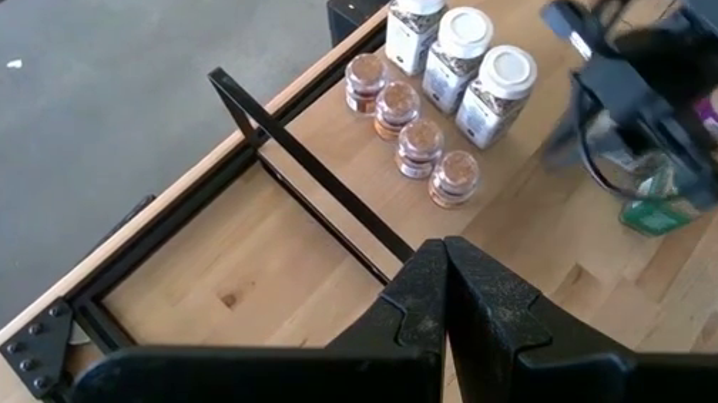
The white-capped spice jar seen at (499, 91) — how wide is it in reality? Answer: 0.047 metres
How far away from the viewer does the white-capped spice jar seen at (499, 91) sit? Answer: 0.370 metres
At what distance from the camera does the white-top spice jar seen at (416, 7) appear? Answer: 0.399 metres
